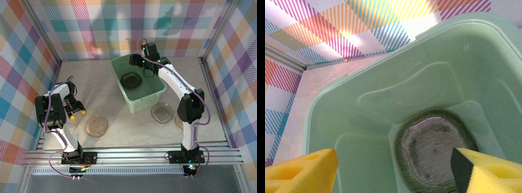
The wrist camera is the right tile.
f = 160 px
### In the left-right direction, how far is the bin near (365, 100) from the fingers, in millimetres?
left 45 millimetres

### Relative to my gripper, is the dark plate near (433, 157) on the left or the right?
right

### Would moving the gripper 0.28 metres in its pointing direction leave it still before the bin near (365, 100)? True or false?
false

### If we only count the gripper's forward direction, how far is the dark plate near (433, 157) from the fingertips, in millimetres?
142 millimetres

